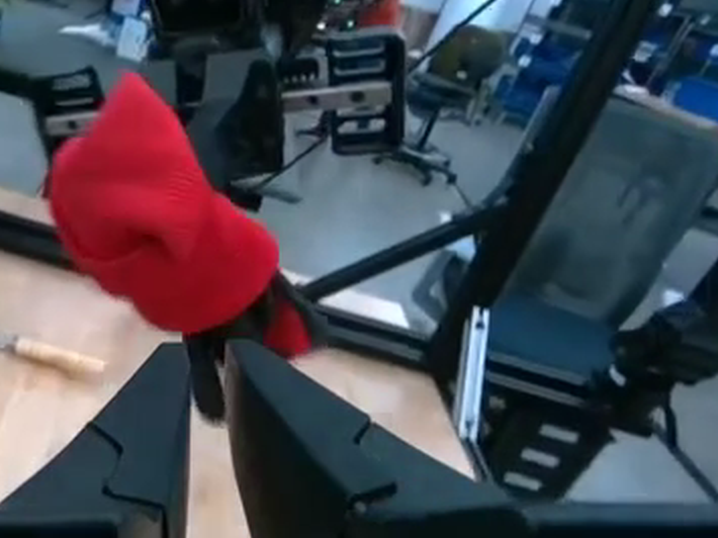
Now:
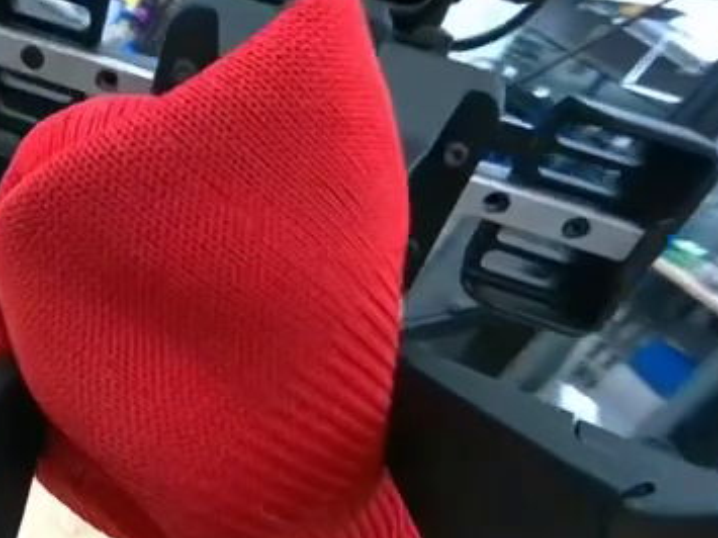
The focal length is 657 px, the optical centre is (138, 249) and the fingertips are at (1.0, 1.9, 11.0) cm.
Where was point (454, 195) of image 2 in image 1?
[277, 109]
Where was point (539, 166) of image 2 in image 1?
[337, 71]
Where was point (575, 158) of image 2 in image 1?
[354, 60]
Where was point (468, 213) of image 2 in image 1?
[307, 111]
